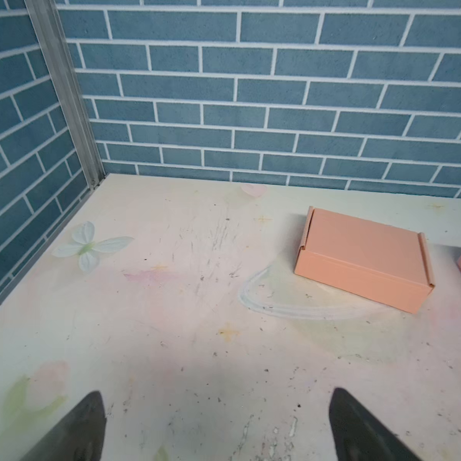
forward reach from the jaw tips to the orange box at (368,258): 227 mm.
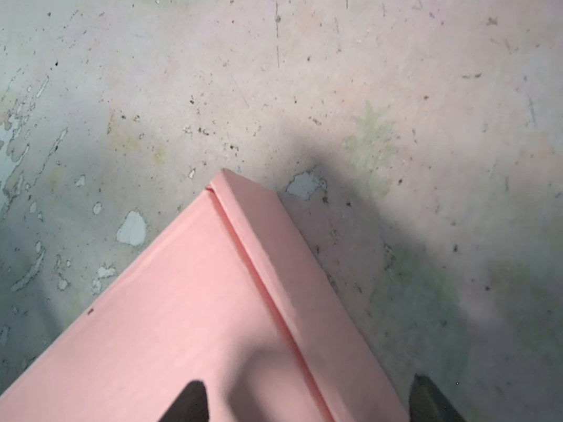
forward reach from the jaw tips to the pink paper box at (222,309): 21 mm.
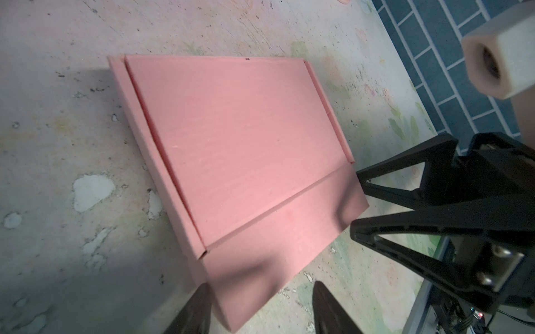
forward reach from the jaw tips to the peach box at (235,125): 64 mm.
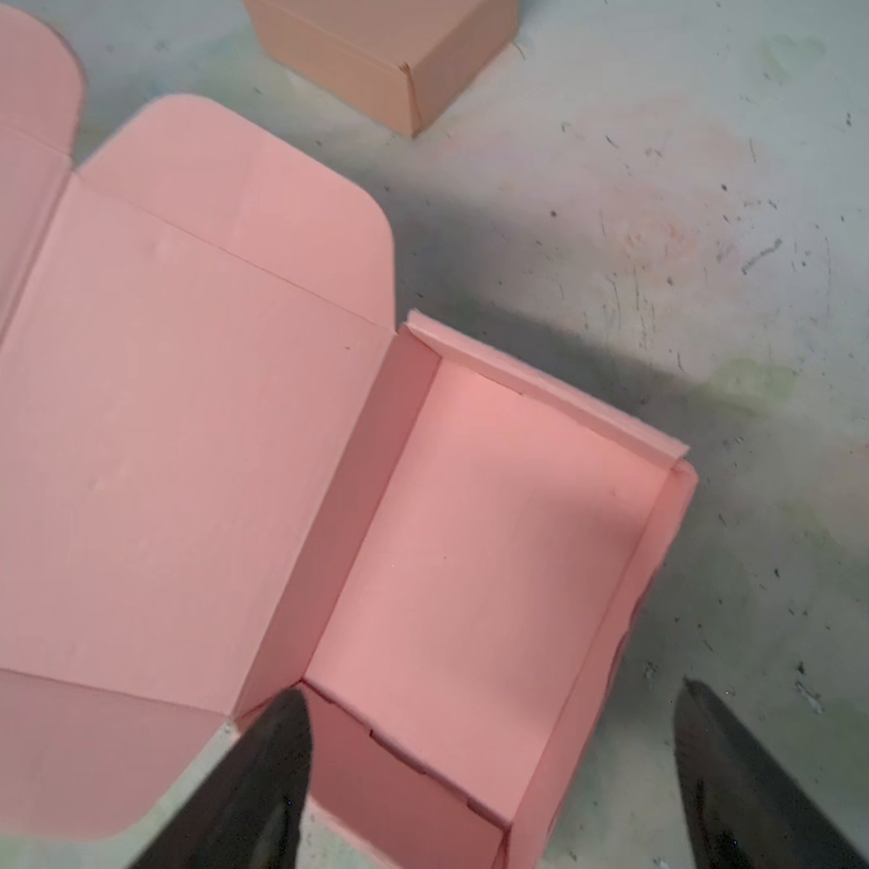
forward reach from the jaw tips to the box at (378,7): 345 mm.
